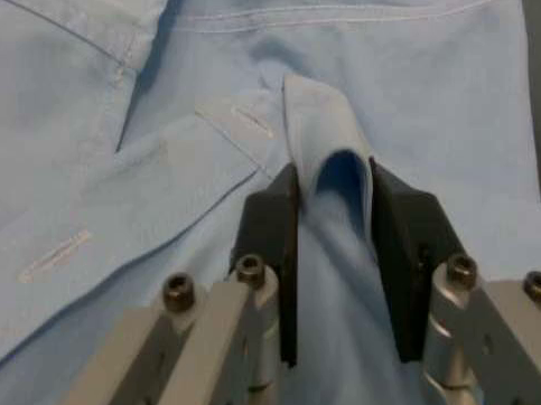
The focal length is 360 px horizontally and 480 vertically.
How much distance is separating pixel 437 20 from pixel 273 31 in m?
0.088

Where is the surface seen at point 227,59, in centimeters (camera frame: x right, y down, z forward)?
(-2.1, -5.4, 18.5)

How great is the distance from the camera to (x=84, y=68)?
0.569ft

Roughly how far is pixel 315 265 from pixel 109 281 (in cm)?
8.2

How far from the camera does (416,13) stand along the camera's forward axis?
0.187 meters

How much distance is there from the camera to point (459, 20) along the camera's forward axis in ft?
0.614

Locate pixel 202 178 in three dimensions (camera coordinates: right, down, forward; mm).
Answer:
(-30, -8, 164)

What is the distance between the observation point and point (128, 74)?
0.572 ft

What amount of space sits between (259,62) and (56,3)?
94 mm

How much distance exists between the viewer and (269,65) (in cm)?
18.3

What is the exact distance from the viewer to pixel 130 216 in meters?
0.160

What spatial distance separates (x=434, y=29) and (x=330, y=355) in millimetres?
139

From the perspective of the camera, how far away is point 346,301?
0.143 m

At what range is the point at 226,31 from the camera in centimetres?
18.6
